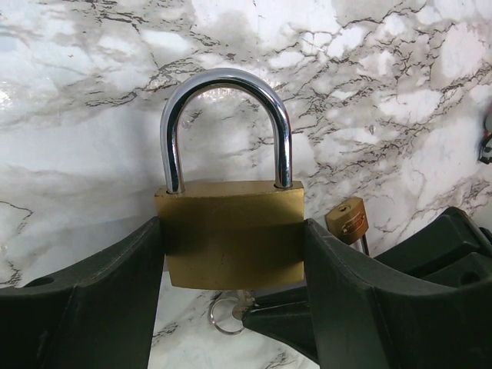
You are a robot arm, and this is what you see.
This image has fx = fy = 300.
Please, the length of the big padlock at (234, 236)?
Approx. 10.0 cm
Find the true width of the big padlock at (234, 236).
Approx. 5.5 cm
